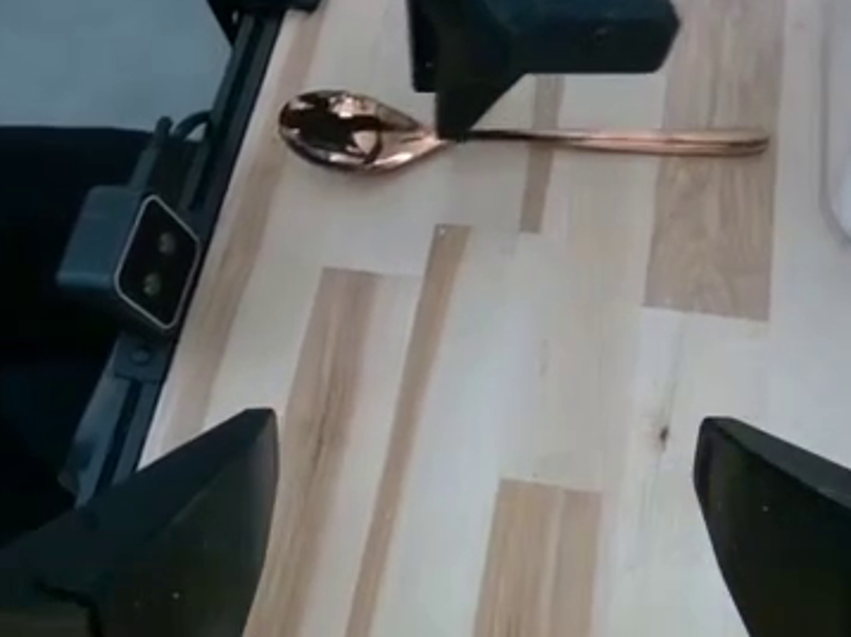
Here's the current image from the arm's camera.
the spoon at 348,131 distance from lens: 336 millimetres
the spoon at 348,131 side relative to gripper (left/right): left
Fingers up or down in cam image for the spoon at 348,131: up
